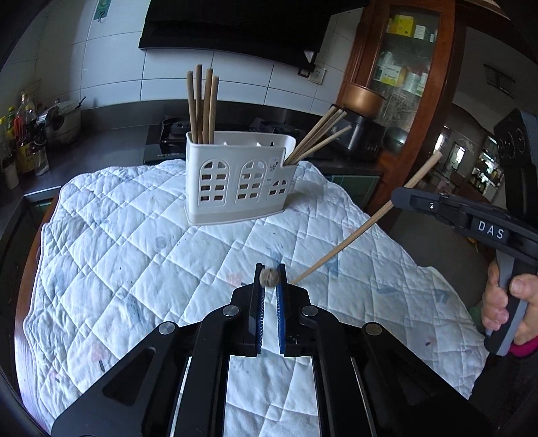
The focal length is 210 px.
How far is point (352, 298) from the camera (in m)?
0.285
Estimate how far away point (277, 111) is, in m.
1.059
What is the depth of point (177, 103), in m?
0.792
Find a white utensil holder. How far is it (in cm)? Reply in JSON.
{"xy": [238, 178], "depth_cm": 31.0}
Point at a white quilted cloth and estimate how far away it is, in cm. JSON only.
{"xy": [124, 264], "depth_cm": 23.3}
